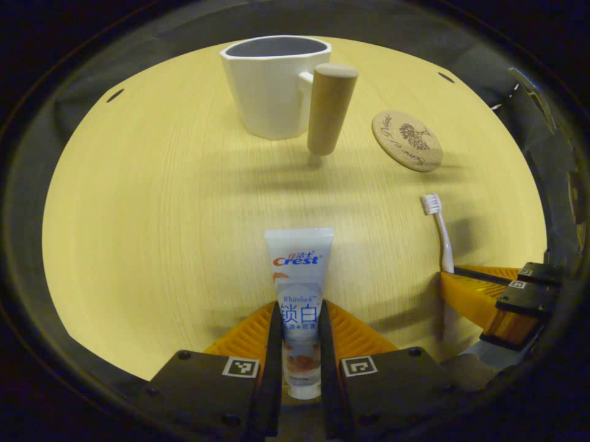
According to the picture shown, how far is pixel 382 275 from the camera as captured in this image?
5.87 inches

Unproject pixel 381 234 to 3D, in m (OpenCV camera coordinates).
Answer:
(0.074, 0.013, 0.157)

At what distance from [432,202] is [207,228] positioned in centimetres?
21.0

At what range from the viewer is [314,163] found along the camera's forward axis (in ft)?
0.552

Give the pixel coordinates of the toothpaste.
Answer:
[299, 288]

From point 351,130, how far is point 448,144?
0.150 m

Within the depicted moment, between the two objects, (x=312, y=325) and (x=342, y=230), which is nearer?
(x=312, y=325)

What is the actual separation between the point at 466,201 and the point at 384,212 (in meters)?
0.130

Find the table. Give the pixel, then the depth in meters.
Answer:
(151, 233), 0.149 meters

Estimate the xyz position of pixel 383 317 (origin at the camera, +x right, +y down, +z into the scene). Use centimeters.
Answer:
(7.7, 9.6, 14.1)

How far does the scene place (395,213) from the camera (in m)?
0.161

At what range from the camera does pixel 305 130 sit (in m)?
0.173

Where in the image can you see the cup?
[268, 83]

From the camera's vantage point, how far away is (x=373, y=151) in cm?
17.4

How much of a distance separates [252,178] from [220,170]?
0.033 meters

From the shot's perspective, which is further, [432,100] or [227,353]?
[432,100]

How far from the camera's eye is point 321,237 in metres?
0.149

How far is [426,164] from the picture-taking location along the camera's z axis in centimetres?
17.1

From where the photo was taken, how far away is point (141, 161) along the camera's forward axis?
0.166m

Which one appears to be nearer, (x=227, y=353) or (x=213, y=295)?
(x=227, y=353)
